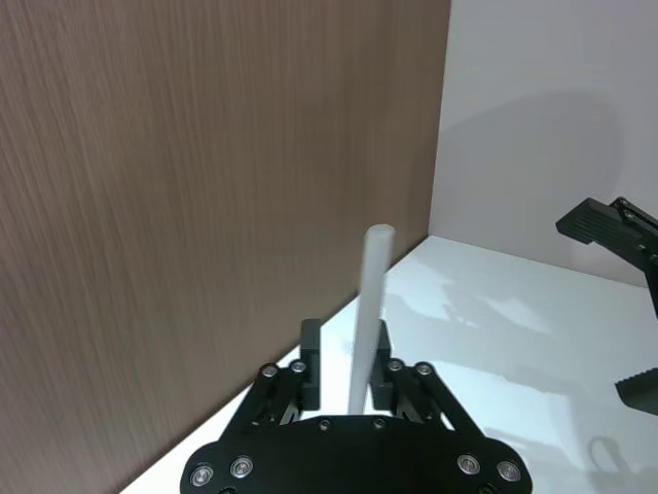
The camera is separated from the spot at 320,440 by 11.4 centimetres.
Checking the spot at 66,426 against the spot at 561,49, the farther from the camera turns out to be the spot at 561,49.
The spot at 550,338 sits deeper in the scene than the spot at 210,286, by 15.2 centimetres.
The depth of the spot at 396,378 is 14.7 centimetres.
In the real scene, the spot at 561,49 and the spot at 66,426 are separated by 68.0 centimetres, point to point.
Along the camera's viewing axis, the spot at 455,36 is 60.0 centimetres out.
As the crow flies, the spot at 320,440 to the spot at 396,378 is 4.3 centimetres.
